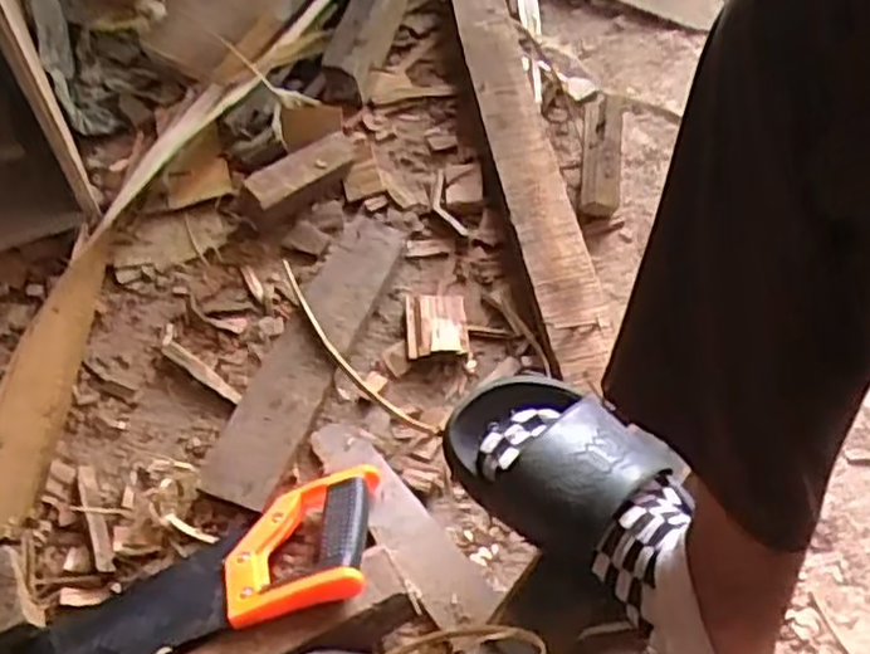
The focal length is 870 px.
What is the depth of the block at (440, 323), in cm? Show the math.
Edges: (424, 294), (424, 357)
Physical size ~ 6.1 cm
Size in the image = 357 - 294 = 63 px
Distance from the camera = focal length * physical size / size in the image = 870 * 6.1 / 63 = 84.2 cm
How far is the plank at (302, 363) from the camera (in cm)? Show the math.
Edges: (386, 225), (225, 500)
Physical size ~ 29.9 cm
Size in the image = sqrt((386 - 225)**2 + (500 - 225)**2) = 319 px
Distance from the camera = focal length * physical size / size in the image = 870 * 29.9 / 319 = 81.5 cm
